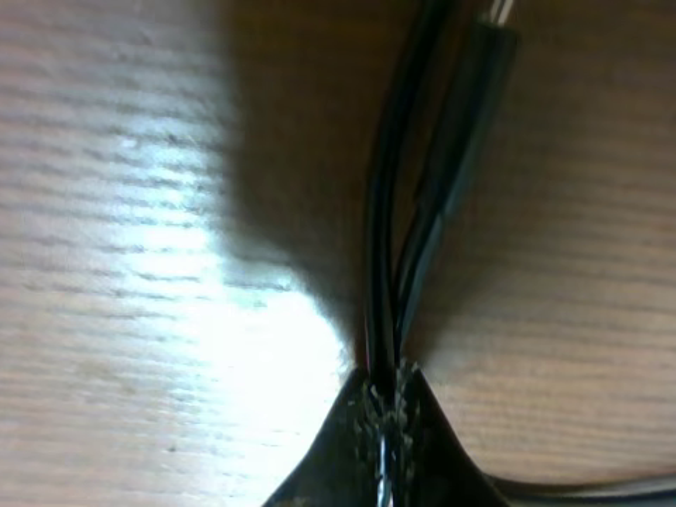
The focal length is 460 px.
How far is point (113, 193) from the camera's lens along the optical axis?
0.079 meters

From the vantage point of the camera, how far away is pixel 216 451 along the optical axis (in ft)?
0.373

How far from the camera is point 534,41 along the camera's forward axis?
6.4cm

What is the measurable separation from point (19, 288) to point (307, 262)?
5.4 cm

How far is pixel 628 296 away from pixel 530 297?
21 mm

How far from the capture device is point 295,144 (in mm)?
73

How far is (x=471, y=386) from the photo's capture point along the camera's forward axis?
102 mm

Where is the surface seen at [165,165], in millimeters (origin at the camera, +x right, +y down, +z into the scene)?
(-27, -14, 76)

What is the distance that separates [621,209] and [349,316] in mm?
54

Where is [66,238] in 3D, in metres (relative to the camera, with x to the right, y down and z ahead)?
(-0.047, -0.003, 0.083)

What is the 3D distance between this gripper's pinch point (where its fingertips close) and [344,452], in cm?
3.4

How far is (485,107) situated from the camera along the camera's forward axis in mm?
68

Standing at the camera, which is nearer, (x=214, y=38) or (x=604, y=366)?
(x=214, y=38)

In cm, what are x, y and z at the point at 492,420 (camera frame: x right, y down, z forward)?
(3.8, 4.0, 10.8)

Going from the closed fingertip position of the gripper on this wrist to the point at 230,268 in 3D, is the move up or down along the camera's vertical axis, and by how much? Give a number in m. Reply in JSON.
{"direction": "up", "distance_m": 0.032}

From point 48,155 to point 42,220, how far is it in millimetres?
12

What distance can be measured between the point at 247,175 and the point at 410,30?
34 millimetres

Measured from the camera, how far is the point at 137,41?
6.6 cm

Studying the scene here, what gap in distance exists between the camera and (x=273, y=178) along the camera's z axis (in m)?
0.077

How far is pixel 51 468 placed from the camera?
11.7 centimetres

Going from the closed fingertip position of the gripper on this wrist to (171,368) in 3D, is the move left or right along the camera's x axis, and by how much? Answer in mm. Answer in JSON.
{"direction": "left", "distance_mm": 43}

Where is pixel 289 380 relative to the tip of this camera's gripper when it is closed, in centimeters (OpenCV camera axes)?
(-1.8, -0.7, 0.6)

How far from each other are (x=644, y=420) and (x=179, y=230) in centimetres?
11.7

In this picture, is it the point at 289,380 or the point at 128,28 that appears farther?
the point at 289,380

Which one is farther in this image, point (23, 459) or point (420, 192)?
point (23, 459)
